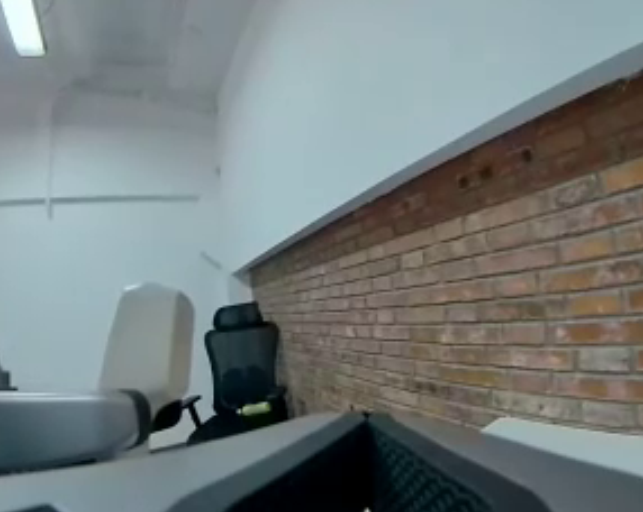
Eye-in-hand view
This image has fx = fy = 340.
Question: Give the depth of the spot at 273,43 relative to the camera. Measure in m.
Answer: 1.710m

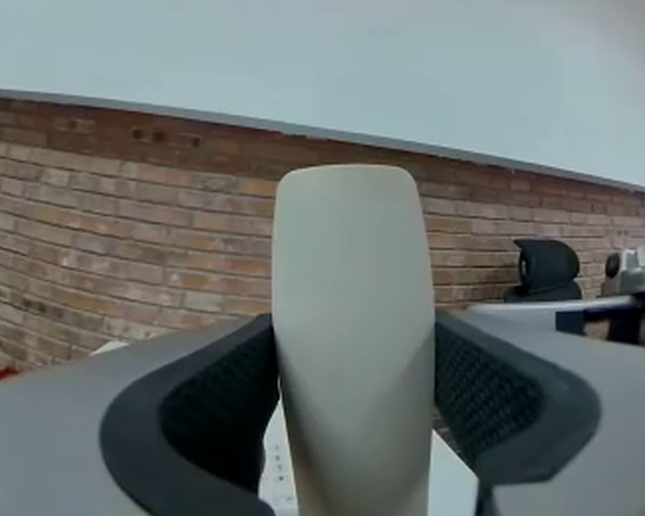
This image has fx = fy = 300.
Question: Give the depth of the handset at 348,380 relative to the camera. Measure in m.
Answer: 0.109m

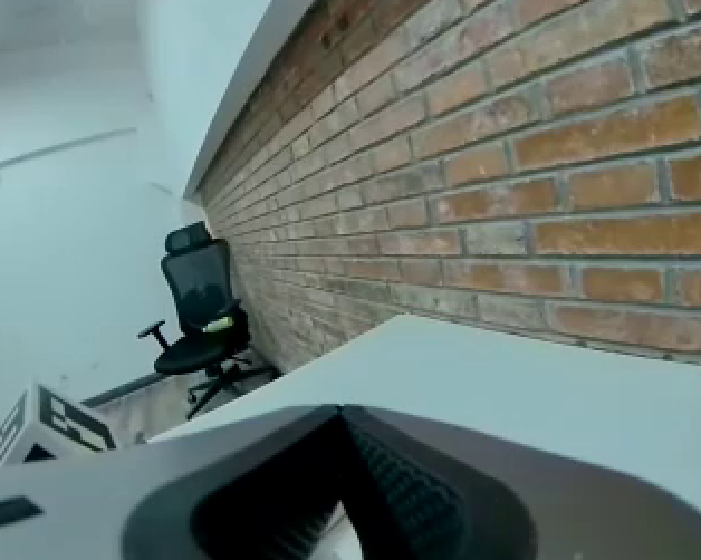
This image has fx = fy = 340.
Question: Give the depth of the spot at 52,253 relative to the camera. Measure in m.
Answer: 2.153m

